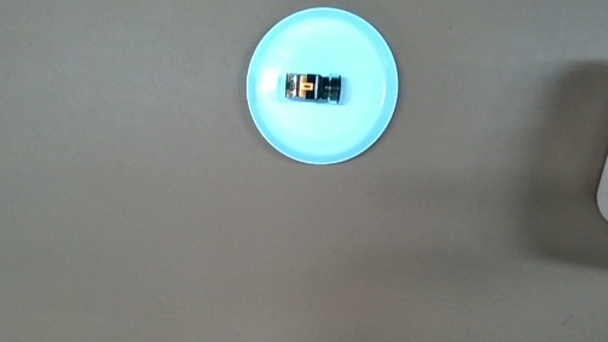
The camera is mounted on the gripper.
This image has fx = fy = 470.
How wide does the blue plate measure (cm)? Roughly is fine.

19

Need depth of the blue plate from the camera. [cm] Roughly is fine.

60

